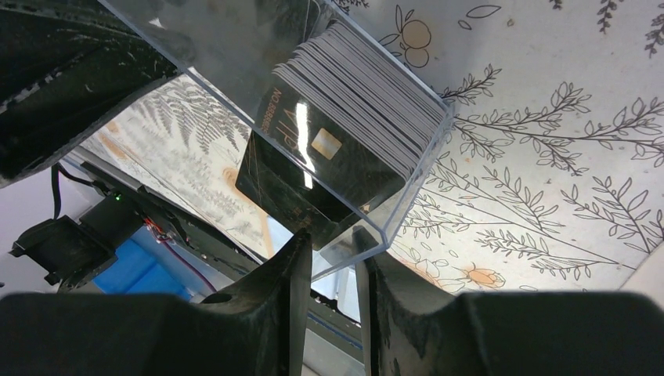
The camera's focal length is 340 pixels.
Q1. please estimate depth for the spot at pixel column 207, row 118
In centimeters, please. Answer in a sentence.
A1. The spot at pixel column 207, row 118 appears at a camera distance of 22.6 centimeters.

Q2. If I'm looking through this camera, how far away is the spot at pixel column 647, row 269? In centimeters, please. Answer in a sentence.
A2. Seen from the camera, the spot at pixel column 647, row 269 lies at a depth of 12.7 centimeters.

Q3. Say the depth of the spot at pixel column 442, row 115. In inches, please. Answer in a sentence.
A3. The camera sees the spot at pixel column 442, row 115 at a depth of 4.7 inches.

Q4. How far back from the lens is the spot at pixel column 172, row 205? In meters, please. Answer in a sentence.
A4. The camera is separated from the spot at pixel column 172, row 205 by 0.426 meters.

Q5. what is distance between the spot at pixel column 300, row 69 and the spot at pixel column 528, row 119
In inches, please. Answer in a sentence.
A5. Taking depth into account, the spot at pixel column 300, row 69 and the spot at pixel column 528, row 119 are 3.0 inches apart.

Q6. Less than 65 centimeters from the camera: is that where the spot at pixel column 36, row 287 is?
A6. yes

